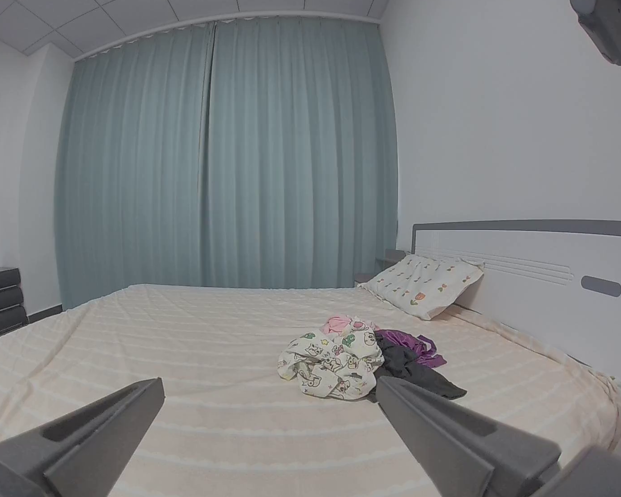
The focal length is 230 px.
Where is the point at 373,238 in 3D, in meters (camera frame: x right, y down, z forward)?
(0.533, -0.084, 1.986)

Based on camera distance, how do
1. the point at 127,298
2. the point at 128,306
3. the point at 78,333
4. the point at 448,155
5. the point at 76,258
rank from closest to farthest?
the point at 78,333 → the point at 128,306 → the point at 127,298 → the point at 448,155 → the point at 76,258

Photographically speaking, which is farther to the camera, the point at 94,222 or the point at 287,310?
the point at 94,222

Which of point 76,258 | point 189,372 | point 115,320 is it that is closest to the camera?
point 189,372

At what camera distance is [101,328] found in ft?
2.107

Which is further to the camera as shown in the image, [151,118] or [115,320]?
[151,118]

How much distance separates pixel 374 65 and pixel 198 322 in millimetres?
2473

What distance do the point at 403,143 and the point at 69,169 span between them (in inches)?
122.68

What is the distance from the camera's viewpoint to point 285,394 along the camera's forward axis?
469mm

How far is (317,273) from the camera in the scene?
6.200ft

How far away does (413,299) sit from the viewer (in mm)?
1071

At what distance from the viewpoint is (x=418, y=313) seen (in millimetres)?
982

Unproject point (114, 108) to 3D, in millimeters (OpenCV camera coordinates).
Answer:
(-1782, -1406, 1551)

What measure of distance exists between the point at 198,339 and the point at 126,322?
37.3 cm

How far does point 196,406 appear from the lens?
0.383 meters

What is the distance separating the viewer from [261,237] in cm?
181.0

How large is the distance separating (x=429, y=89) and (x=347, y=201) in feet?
3.357

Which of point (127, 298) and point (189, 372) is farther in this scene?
point (127, 298)

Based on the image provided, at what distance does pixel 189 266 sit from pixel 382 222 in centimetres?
165.2

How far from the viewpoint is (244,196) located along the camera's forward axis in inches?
69.95

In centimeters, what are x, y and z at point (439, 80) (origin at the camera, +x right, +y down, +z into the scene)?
(86.0, -106.4, 125.2)

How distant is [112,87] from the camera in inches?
60.07

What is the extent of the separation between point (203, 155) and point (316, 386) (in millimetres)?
1869
